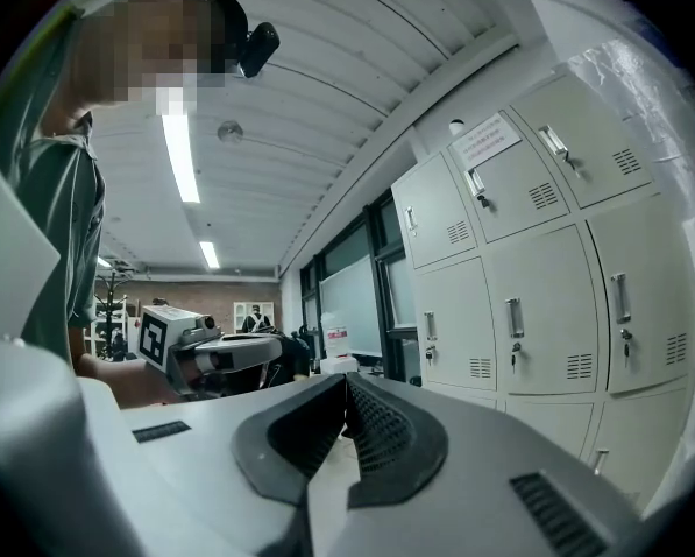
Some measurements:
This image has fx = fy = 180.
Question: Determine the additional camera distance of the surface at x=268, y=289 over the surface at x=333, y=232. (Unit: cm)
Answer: about 178 centimetres

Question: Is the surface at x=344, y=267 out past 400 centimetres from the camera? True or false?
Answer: false

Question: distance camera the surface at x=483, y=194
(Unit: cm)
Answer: about 45 centimetres

